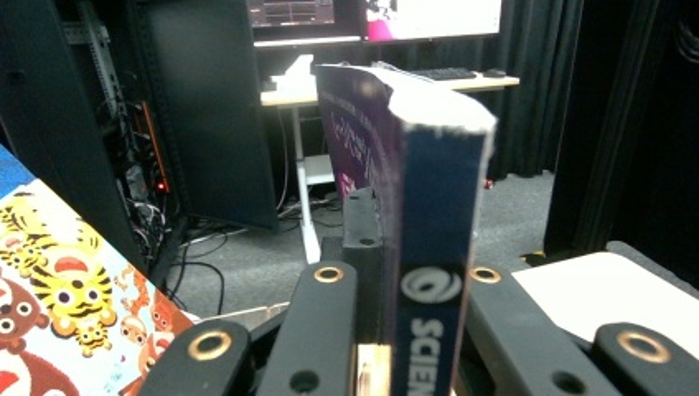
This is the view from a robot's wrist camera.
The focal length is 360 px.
**the point at (665, 177) or the point at (175, 188) nearer to camera**
the point at (665, 177)

**Where along the depth axis is the point at (162, 218), counting from the camera?**
around 1.64 metres

**From the camera, how far is the point at (556, 122)?**
around 2.26 metres

**Estimate how far from the lens the point at (553, 235) is.**
around 1.37 metres

**Depth estimate for the point at (149, 132), please.**
around 1.63 metres

